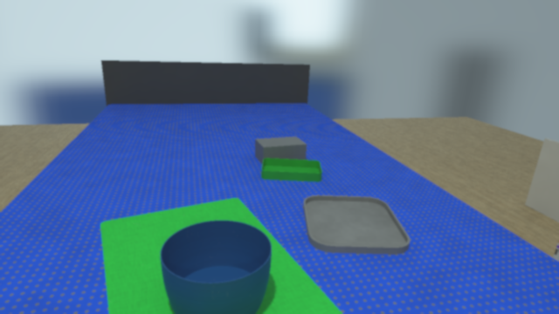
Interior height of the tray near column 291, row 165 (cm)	2.5
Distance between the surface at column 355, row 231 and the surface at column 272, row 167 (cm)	41.5
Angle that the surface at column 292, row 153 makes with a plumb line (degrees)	0
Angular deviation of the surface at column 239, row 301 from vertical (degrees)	5
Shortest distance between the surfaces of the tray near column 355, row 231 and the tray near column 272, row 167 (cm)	12.2
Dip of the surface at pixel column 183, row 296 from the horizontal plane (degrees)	86
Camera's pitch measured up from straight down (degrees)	71
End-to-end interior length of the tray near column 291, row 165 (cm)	17.4
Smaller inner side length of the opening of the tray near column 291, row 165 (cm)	10.9
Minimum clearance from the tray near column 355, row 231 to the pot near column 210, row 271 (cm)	14.6
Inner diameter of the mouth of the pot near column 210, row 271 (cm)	16.4
